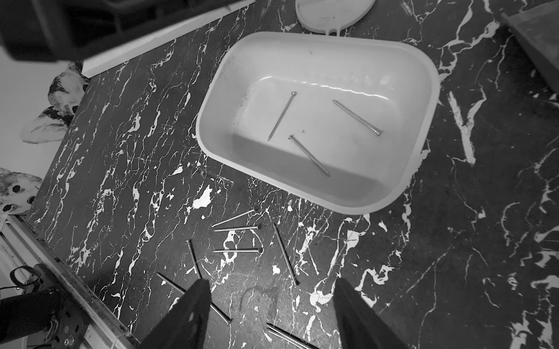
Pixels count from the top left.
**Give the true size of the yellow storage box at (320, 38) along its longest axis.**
Measured end to end, the yellow storage box at (320, 38) is approximately 251mm.

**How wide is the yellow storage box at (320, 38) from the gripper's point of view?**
In reality, the yellow storage box at (320, 38) is 167mm wide.

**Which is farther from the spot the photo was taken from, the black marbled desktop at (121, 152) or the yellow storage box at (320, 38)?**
Of the black marbled desktop at (121, 152) and the yellow storage box at (320, 38), the one with the larger depth is the black marbled desktop.

